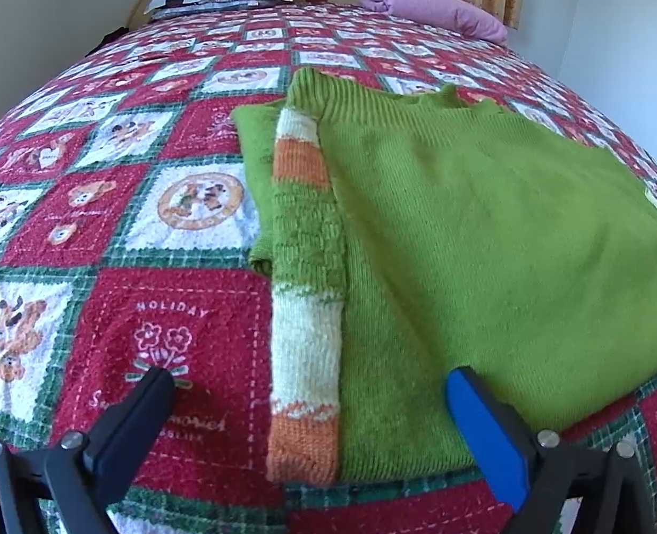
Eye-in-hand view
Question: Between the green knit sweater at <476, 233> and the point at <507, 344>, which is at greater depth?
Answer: The green knit sweater at <476, 233>

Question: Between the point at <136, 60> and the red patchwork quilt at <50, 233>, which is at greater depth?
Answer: The point at <136, 60>

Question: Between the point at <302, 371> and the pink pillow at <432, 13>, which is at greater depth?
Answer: The pink pillow at <432, 13>

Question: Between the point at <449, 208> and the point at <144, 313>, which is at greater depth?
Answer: The point at <449, 208>

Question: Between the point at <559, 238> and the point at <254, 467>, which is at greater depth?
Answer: The point at <559, 238>

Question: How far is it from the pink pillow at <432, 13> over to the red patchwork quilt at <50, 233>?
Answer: 129 centimetres

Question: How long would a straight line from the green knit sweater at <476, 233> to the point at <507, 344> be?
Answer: 5 centimetres

